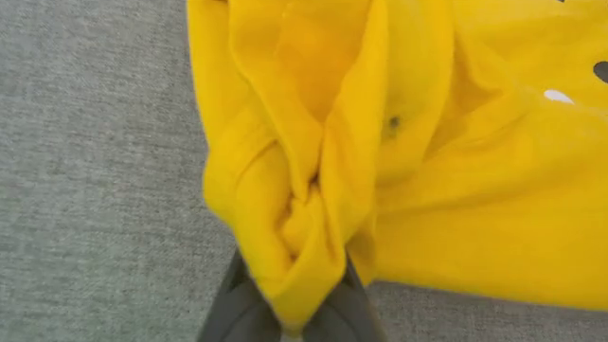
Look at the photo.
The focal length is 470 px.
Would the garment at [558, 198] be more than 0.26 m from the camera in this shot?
no
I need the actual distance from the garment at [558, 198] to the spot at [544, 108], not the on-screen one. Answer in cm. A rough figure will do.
Roughly 3 cm.
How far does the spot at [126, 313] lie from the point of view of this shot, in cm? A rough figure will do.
Depth: 12 cm.
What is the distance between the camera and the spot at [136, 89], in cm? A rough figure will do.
Roughly 15 cm.
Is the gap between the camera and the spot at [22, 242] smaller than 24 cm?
yes
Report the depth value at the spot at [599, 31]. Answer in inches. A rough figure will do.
Roughly 9 in from the viewpoint.
